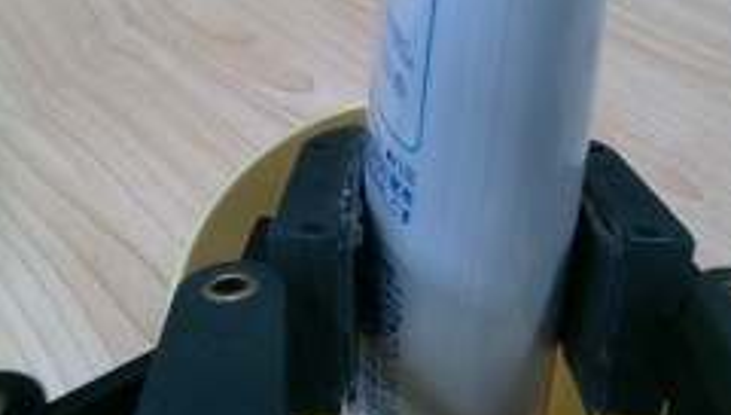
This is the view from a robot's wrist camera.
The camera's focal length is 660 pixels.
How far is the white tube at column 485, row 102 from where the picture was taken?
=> ~6.2 cm.
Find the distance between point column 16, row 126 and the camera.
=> ~27.6 cm.
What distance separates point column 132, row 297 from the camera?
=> ~22.7 cm.
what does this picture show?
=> it's a close-up of a dark gripper with its jaws on either side of a whitish tube, over a yellow round object on a light wood-grain surface.
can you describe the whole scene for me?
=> a whitish tube with blue printing stands upright between two dark gripper jaws. behind and below it is a round yellow object with a pale rim. it's all over a light surface with a wood-grain pattern.
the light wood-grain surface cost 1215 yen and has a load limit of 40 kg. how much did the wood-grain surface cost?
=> it cost 1215 yen.
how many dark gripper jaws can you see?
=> two of them
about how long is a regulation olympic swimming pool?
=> an olympic pool is 50 metres long.
